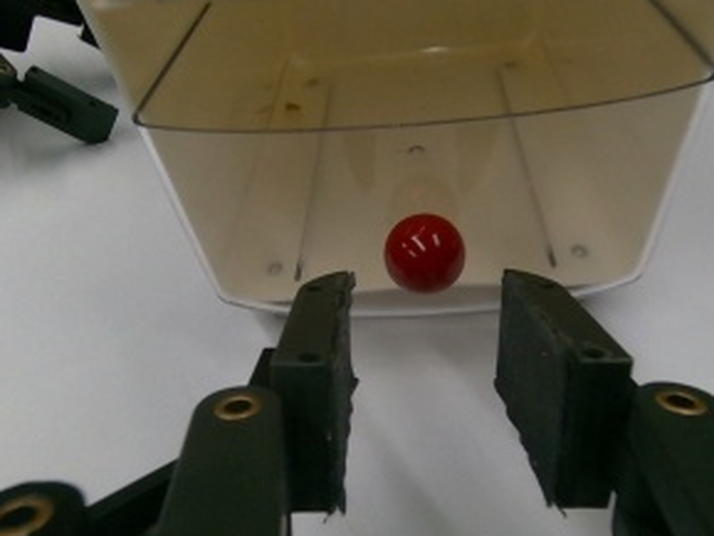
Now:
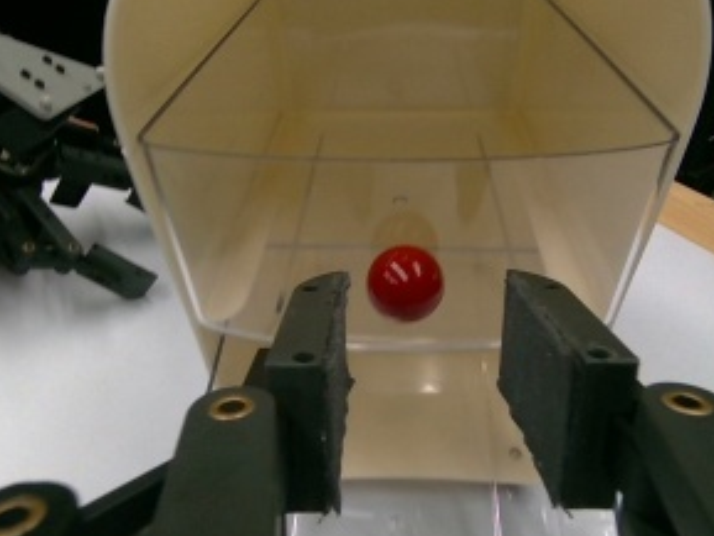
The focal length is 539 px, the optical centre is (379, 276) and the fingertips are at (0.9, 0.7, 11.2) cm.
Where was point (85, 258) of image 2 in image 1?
[21, 84]
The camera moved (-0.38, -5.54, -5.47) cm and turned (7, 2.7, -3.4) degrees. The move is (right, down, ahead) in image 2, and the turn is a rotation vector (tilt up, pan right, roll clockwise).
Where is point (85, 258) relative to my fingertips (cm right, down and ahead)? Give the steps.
Match in image 1: (21, 84)
Lens distortion: small
Corrected for the turn = (21, 84) rotated by (-7, -2.7, 3.4) degrees = (8, 129)
Disparity in y = 129 − 258 = -129 px
Pixels from centre = 129 − 276 = -147 px
Depth = (focal length × move down − pixels from centre × move ahead) ÷ disparity = (539 × (-5.54) − (-147) × (-5.47)) ÷ (-129) = (-2986.06 − 804.09) ÷ (-129) = -3790.15 ÷ (-129) = 29.4 cm
Right of the camera ≈ -16.2 cm
Down from the camera ≈ -1.0 cm
From the fingertips = (right, down, depth) − fingertips = (-16.2, -1.0, 29.4) − (0.9, 0.7, 11.2) = (-17.1, -1.7, 18.2) cm
Would the fingertips close on that exact spot? no
